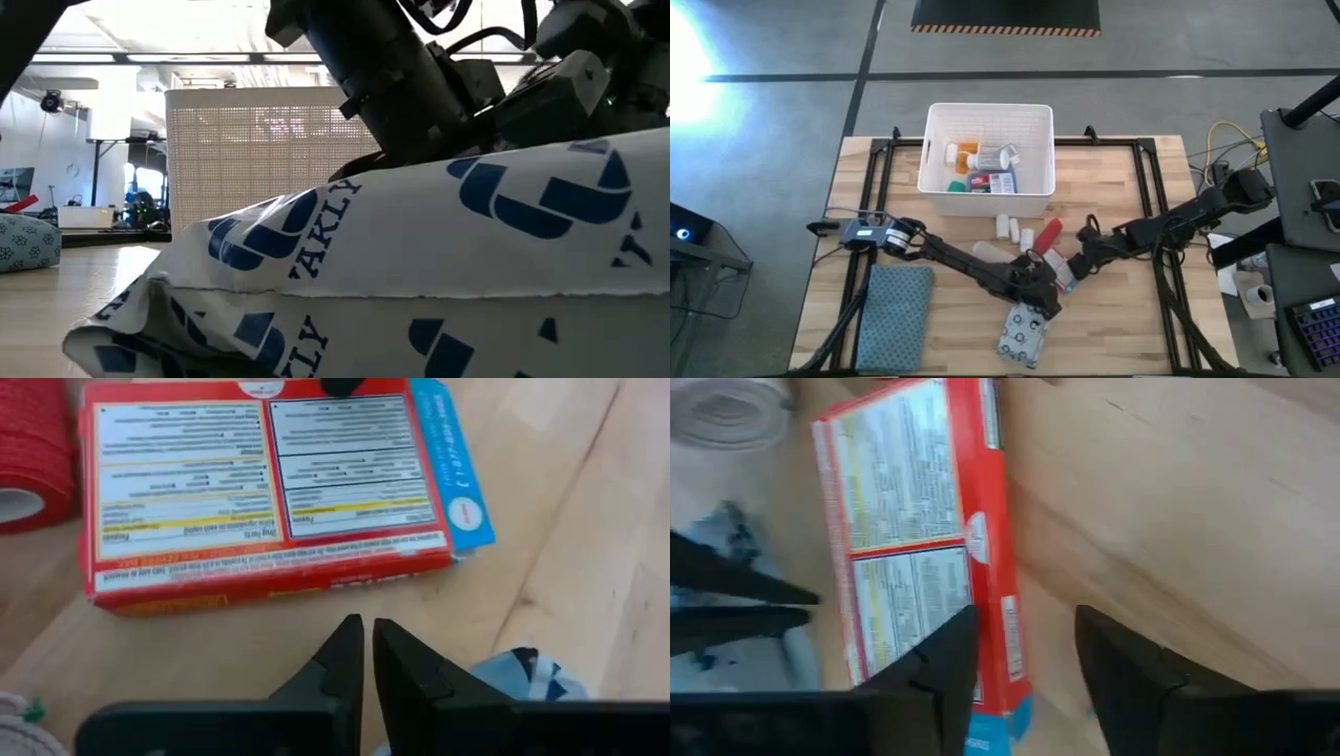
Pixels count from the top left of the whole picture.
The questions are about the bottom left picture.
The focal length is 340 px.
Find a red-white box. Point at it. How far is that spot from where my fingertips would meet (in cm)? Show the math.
Where the fingertips would meet: at (369, 630), depth ≈ 11.0 cm
Red-white box: at (271, 484), depth ≈ 11.3 cm
Forward = object depth - fingertip depth = 11.3 - 11.0 = 0.3 cm
Right of the fingertips ≈ -3.2 cm
Down from the fingertips ≈ -4.8 cm
Distance = √(forward² + right² + down²) = √(0.3² + (-3.2)² + (-4.8)²) = 5.8 cm
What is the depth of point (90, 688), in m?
0.107
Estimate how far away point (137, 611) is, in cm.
10.7
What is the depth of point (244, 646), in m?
0.118
